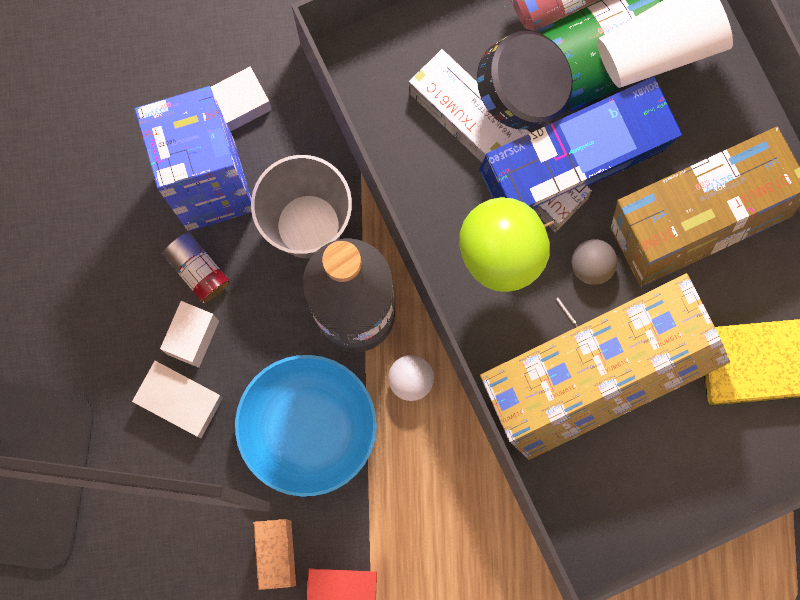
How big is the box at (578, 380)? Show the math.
True size: about 20.5 cm
Edge pixels: (500, 418), (709, 317)
Size in the image = sqrt((709 - 500)^2 + (418 - 317)^2) = 232 px
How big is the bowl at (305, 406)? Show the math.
True size: about 13.0 cm
Edge pixels: (305, 355), (305, 495)
Size in the image = 495 - 355 = 140 px
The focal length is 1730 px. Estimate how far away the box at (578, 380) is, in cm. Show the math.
Depth = focal length * true size / size in the image = 1730 * 20.5 / 232 = 152.9 cm
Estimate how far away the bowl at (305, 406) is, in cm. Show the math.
Depth = focal length * true size / size in the image = 1730 * 13.0 / 140 = 160.6 cm
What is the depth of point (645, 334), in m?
1.532
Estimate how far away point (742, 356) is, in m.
1.608
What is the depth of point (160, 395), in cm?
161.4
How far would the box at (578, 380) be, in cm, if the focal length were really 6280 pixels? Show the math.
Depth = focal length * true size / size in the image = 6280 * 20.5 / 232 = 554.9 cm
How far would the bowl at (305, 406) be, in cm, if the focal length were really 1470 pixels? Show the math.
Depth = focal length * true size / size in the image = 1470 * 13.0 / 140 = 136.5 cm
